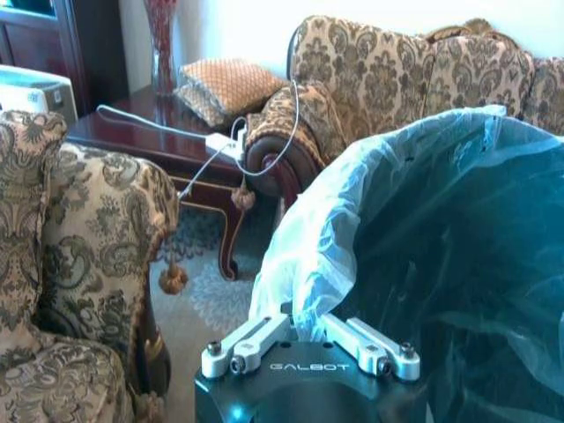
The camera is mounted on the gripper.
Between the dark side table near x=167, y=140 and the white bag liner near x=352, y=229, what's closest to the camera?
white bag liner

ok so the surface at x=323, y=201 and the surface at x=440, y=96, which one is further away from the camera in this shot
surface at x=440, y=96

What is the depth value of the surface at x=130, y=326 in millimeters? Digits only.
687

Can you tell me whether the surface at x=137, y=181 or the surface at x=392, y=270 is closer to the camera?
surface at x=392, y=270

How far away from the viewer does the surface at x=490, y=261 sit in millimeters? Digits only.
252

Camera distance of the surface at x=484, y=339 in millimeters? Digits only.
260

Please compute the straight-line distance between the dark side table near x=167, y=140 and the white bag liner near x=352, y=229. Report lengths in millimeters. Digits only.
1316

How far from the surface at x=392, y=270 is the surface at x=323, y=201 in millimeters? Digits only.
111

